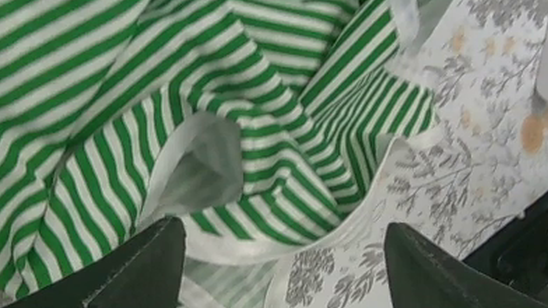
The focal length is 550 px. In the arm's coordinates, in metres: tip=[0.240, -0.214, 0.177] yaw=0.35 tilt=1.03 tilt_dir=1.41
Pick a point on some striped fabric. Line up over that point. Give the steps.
Striped fabric: pixel (98, 17)
Going straight down, the gripper lands at: (126, 201)
Gap right in the image: about -0.016 m
Gap up in the image: about 0.074 m
Image right, in the arm's axes = (cos(yaw), sin(yaw)) = (cos(0.35), sin(0.35)) = (0.939, 0.343)
Image up, in the arm's axes = (-sin(yaw), cos(yaw)) = (-0.343, 0.939)
Move = gap right * image right + gap up * image up = -0.016 * (0.939, 0.343) + 0.074 * (-0.343, 0.939) = (-0.040, 0.064) m
New position = tip + move = (0.240, -0.214) + (-0.040, 0.064) = (0.200, -0.150) m
Distance to move = sqrt((-0.040)^2 + 0.064^2) = 0.075 m
Lined up before the move (within 0.02 m)? 0.075 >= 0.02, so no
